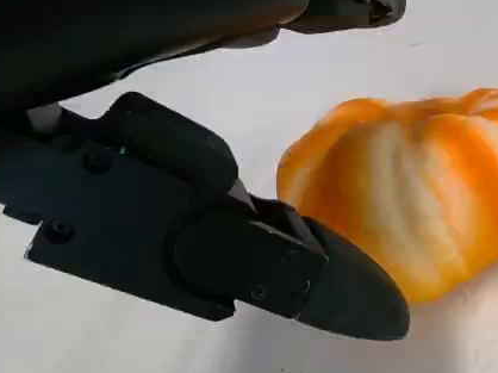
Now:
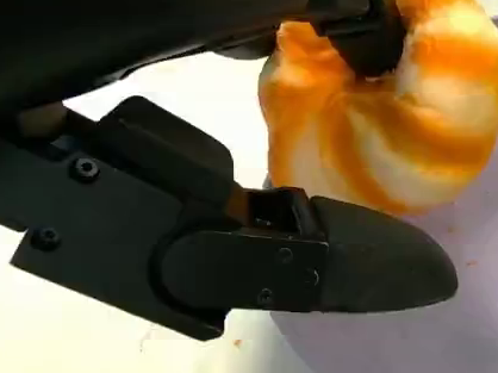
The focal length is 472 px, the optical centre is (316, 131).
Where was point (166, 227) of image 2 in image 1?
on the gripper
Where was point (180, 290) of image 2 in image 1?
on the gripper
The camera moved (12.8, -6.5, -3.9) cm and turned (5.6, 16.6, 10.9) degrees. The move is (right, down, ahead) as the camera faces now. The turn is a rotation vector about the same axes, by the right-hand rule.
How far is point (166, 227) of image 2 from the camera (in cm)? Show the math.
Same point in image 1: it moves with the camera, so can't triangulate
Depth ≈ 8.4 cm
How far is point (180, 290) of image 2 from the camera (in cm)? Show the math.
Same point in image 1: it moves with the camera, so can't triangulate
Depth ≈ 8.5 cm
